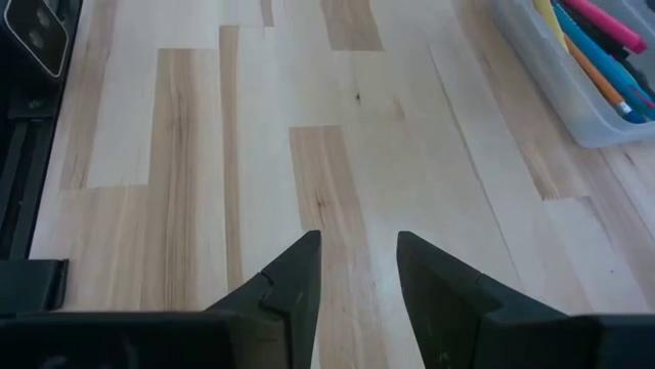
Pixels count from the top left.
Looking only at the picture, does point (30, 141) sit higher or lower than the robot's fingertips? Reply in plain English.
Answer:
Point (30, 141) is higher in the picture.
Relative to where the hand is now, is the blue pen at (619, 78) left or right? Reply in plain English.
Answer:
With respect to the fingers, the blue pen at (619, 78) is located on the right.
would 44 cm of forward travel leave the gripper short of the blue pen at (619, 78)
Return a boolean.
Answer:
False
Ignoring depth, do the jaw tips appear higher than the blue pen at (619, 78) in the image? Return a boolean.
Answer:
False.
